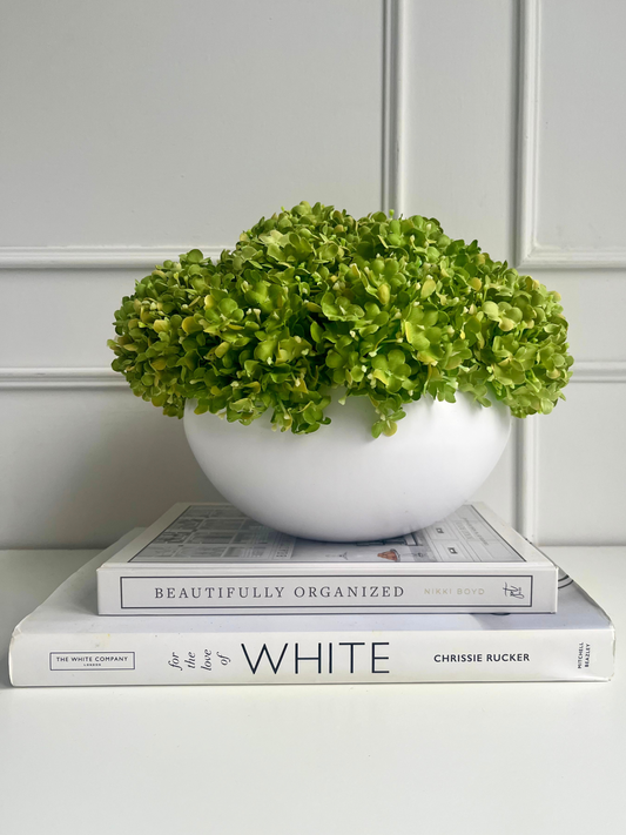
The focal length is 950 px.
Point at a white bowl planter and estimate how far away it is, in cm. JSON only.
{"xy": [354, 466], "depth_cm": 47.5}
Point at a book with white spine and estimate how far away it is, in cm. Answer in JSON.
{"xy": [301, 645], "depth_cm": 46.7}
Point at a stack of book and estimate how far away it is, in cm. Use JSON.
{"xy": [310, 607], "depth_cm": 48.6}
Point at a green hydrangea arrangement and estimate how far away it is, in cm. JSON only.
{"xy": [341, 322], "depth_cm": 44.7}
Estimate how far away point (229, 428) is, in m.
0.491
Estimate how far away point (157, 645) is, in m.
0.467
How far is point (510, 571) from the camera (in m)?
0.484
